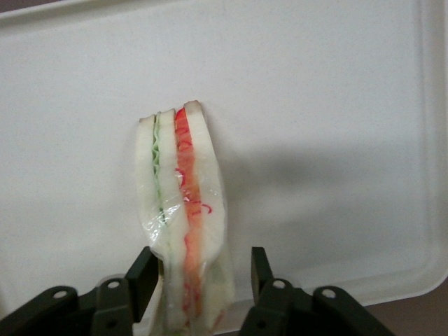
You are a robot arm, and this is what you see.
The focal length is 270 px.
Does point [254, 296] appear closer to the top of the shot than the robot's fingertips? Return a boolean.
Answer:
false
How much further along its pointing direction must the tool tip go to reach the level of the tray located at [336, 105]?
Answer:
2.2 in
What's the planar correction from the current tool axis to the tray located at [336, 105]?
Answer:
3.7 in to the right, 3.7 in up
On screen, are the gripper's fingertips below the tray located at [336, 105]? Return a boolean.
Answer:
true
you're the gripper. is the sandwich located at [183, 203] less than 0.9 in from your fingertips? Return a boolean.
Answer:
false
